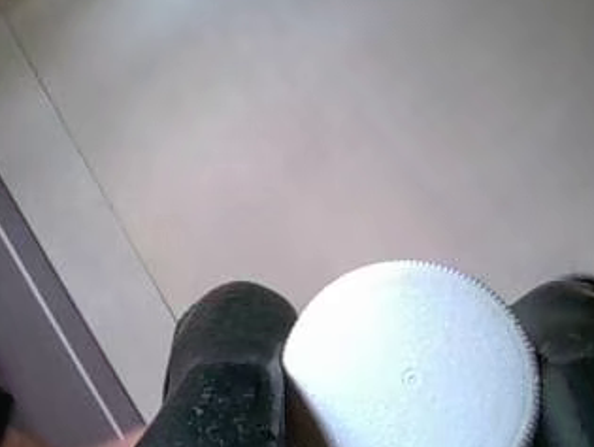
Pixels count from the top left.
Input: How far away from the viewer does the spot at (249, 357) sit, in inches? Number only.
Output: 3.0
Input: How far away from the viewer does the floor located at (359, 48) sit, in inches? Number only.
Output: 27.3
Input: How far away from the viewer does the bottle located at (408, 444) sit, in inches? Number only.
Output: 2.9
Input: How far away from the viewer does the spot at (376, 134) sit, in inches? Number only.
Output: 27.0
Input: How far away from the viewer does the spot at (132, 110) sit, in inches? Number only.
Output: 30.7
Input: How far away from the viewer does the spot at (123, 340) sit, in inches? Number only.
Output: 30.5
